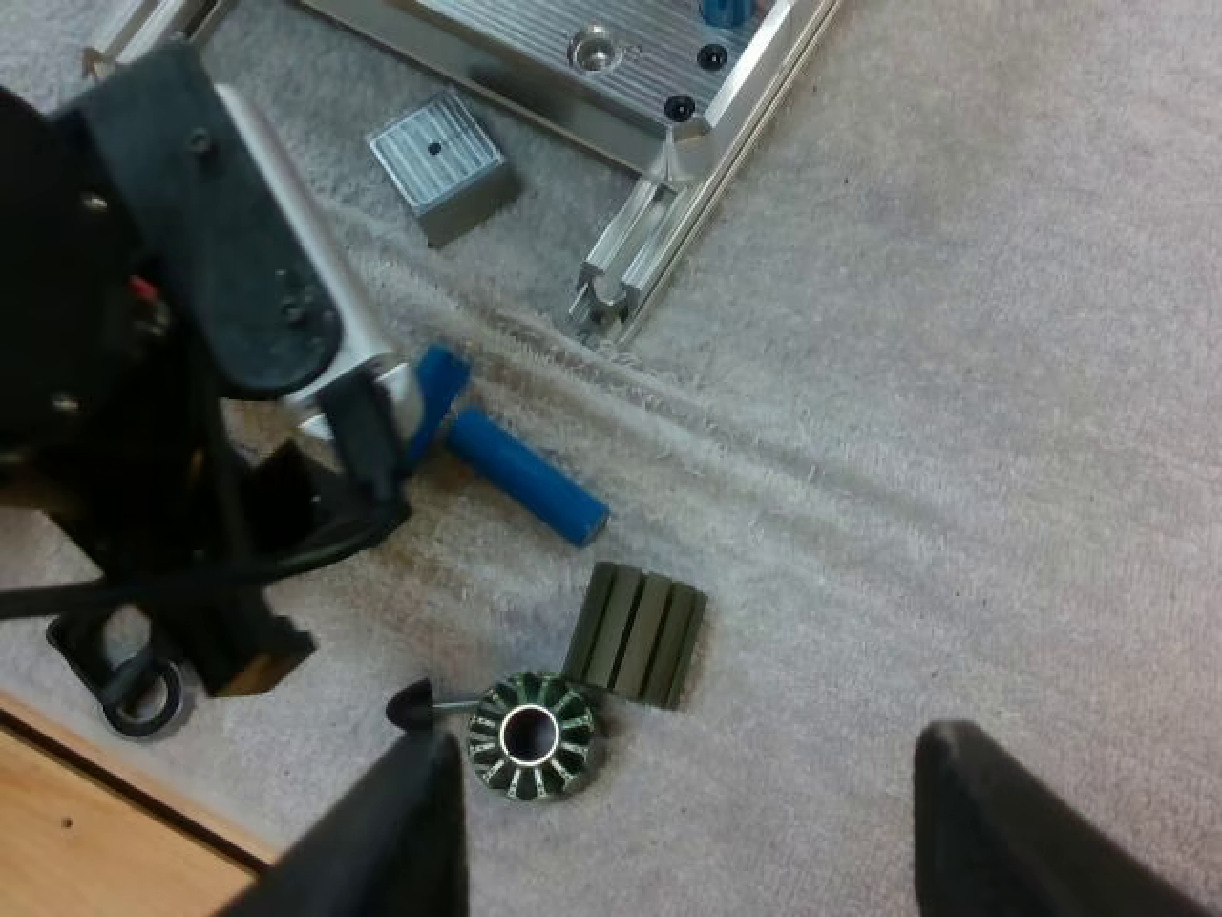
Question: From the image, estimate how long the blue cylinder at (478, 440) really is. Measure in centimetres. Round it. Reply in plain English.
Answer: Measured end to end, the blue cylinder at (478, 440) is approximately 7cm.

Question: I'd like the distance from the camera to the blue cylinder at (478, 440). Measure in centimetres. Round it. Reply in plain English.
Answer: By my estimate, the blue cylinder at (478, 440) is 42cm from the camera.

